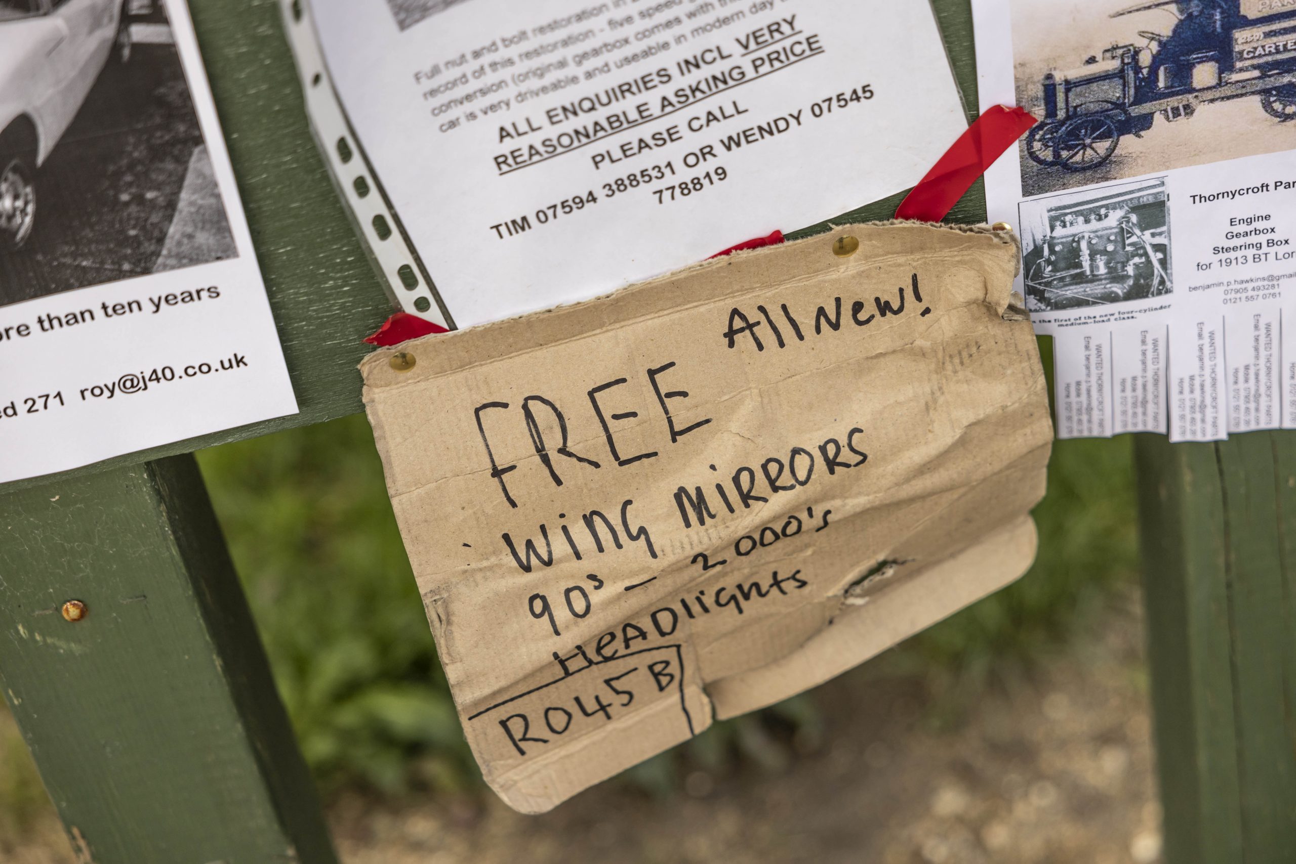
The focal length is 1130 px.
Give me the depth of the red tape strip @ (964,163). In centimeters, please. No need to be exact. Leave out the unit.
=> 42
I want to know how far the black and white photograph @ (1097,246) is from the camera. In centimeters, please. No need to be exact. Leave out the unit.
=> 44
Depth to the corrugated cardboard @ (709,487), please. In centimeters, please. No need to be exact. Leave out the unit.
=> 43
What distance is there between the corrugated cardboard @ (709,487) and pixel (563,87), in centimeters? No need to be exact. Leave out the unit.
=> 16
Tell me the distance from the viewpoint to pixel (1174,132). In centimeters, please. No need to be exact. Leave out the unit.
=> 42
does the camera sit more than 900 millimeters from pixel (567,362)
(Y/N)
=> N
